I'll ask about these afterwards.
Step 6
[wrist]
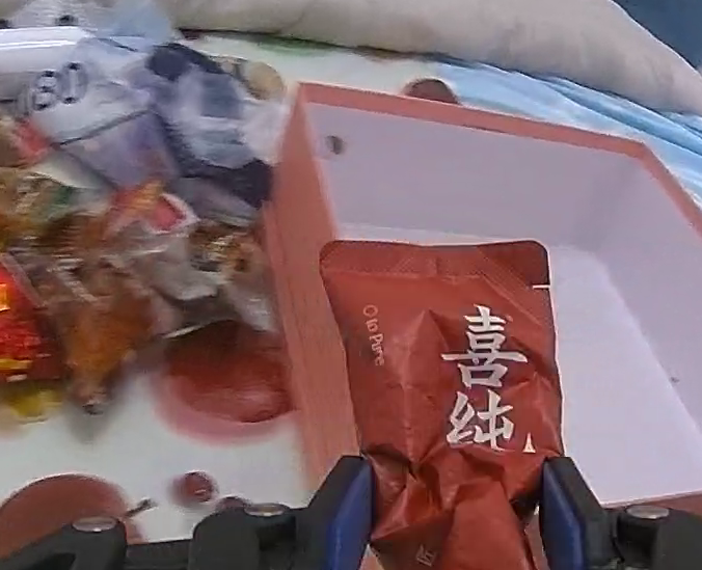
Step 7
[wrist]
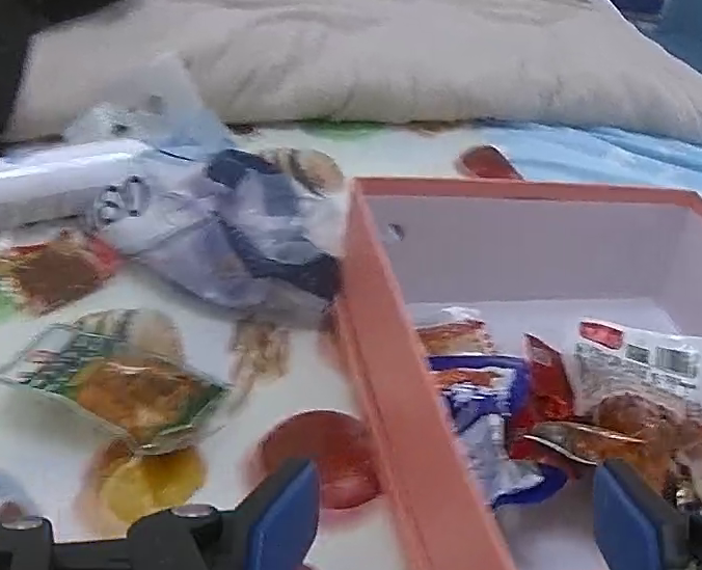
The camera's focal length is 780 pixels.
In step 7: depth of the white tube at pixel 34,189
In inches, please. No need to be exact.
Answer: 24 inches.
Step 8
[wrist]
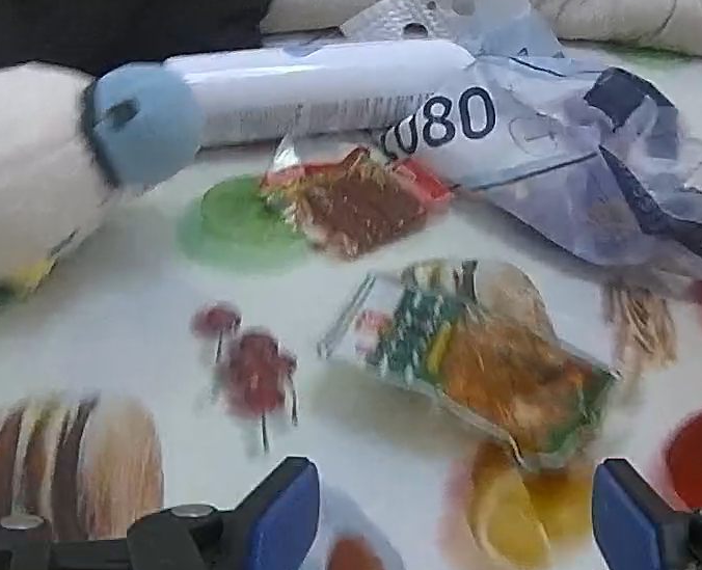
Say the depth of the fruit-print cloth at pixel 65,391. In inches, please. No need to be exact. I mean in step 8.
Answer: 14 inches.
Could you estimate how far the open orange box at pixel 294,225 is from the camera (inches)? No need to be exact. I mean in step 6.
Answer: 19 inches.
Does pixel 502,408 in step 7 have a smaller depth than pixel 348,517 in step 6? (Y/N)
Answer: N.
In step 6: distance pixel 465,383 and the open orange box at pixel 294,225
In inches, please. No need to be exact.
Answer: 13 inches.
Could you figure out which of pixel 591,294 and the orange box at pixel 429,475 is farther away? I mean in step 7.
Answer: Pixel 591,294.
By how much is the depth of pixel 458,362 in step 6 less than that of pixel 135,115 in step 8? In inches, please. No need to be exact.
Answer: 7 inches.
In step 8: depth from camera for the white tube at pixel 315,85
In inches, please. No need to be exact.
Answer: 19 inches.
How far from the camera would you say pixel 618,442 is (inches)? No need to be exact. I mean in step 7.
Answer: 18 inches.
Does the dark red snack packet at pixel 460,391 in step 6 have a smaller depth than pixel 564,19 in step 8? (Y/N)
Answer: Y.
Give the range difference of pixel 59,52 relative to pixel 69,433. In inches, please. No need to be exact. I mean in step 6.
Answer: 6 inches.
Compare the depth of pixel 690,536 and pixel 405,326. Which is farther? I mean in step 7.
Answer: Pixel 405,326.
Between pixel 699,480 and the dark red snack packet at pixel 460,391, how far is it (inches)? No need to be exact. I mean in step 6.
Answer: 16 inches.
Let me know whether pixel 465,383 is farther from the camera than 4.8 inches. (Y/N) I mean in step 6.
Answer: Y.
